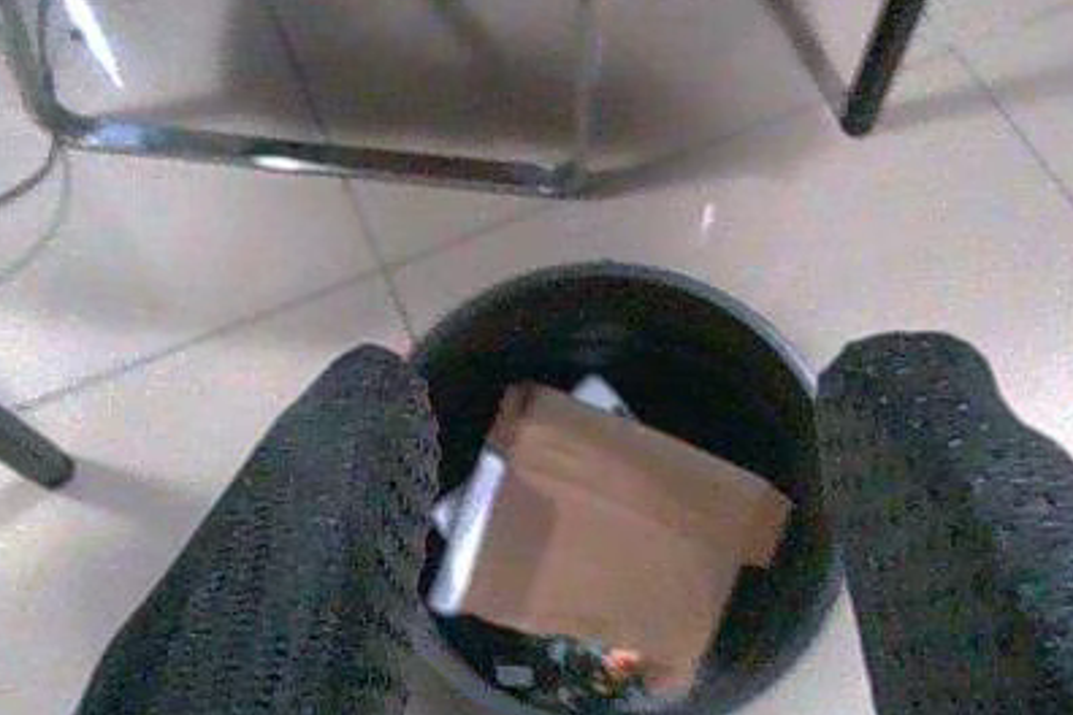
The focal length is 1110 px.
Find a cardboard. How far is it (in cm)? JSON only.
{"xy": [619, 537], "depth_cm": 67.8}
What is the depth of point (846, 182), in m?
0.927
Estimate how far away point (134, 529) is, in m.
0.810
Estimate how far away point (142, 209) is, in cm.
91.7
